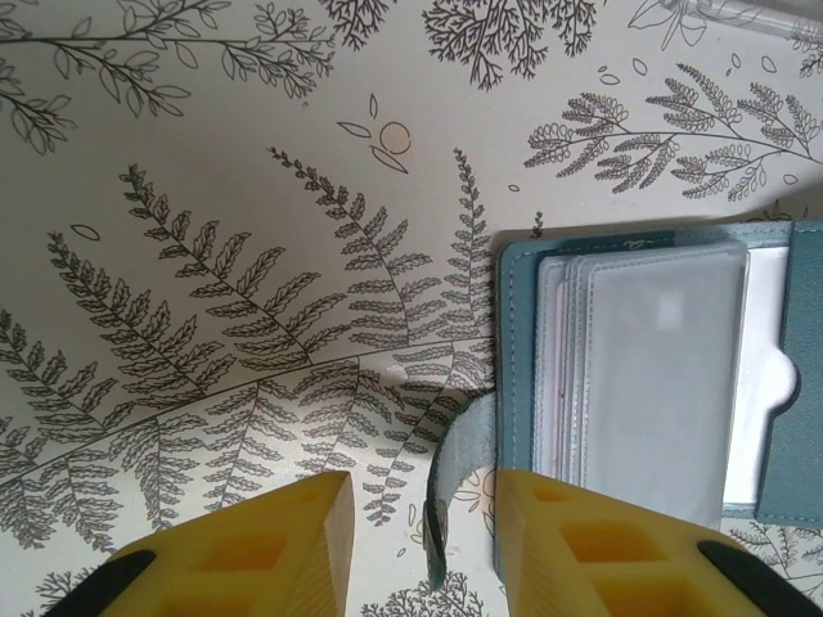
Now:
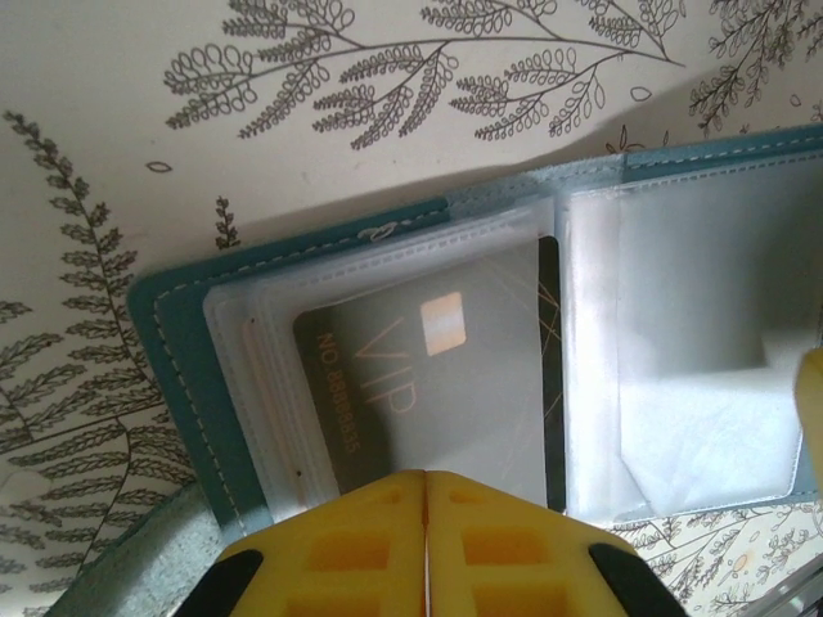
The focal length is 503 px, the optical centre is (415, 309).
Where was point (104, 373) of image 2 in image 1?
[454, 310]
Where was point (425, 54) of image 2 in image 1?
[661, 140]
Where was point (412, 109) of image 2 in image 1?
[649, 173]
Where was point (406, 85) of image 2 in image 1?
[648, 157]
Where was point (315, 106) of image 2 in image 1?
[598, 164]
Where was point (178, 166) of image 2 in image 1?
[523, 189]
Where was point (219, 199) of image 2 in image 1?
[538, 212]
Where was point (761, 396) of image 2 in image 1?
out of view
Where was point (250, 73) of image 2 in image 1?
[569, 141]
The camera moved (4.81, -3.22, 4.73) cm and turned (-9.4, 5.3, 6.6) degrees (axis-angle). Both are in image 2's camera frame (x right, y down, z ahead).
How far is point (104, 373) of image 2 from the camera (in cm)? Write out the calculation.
Same point in image 1: (454, 310)
Lens distortion: small
Without the rotation = (454, 310) rotated by (9.4, -5.3, -6.6) degrees = (403, 225)
Shift in x = 403 − 104 = 299 px
Pixels from centre = 403 − 415 = -12 px
Depth = (focal length × move right − pixels from centre × move ahead) ÷ shift = (503 × 4.81 − (-12) × 4.73) ÷ 299 = (2419.43 − (-56.76)) ÷ 299 = 2476.19 ÷ 299 = 8.3 cm
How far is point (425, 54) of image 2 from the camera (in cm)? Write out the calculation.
Same point in image 1: (661, 140)
Lens distortion: small
Without the rotation = (661, 140) rotated by (9.4, -5.3, -6.6) degrees = (596, 25)
Shift in x = 596 − 425 = 171 px
Pixels from centre = 596 − 415 = 181 px
Depth = (focal length × move right − pixels from centre × move ahead) ÷ shift = (503 × 4.81 − 181 × 4.73) ÷ 171 = (2419.43 − 856.13) ÷ 171 = 1563.3 ÷ 171 = 9.1 cm
